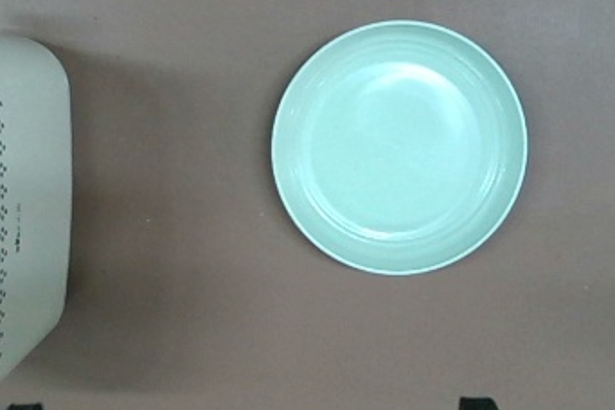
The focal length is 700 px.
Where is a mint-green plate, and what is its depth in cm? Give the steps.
Location: (400, 128)
Endpoints: (272, 148), (525, 148)
Size in pixels = 525 − 272 = 253 px
Real size ≈ 19.9 cm
Distance from the camera = focal length × real size / size in pixels = 700 × 19.9 / 253 = 55.1 cm
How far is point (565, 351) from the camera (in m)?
0.58
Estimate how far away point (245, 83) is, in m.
0.56
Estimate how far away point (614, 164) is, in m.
0.57
